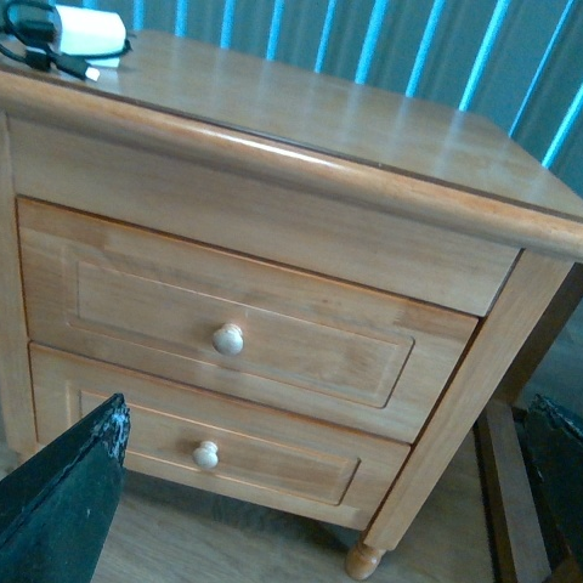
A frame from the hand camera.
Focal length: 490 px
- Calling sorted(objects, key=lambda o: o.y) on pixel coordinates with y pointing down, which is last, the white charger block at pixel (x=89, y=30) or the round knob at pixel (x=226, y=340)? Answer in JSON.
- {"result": "the round knob"}
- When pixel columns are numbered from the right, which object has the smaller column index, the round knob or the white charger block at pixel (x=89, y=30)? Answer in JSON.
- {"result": "the round knob"}
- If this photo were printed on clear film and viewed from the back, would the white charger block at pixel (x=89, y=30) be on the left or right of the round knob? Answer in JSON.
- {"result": "right"}
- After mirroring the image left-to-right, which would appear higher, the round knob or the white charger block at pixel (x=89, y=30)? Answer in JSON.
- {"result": "the white charger block"}
